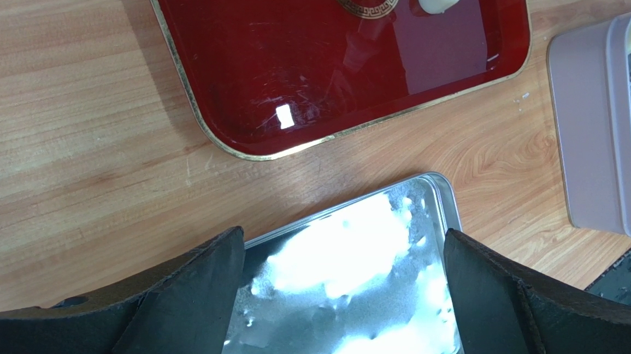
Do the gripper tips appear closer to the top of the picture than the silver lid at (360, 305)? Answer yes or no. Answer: Yes
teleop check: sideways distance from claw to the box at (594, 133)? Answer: 202 millimeters to the right
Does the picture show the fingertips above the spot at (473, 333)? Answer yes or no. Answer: Yes
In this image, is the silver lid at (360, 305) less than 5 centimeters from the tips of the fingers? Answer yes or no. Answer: No
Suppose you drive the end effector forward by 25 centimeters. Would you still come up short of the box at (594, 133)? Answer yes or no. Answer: No
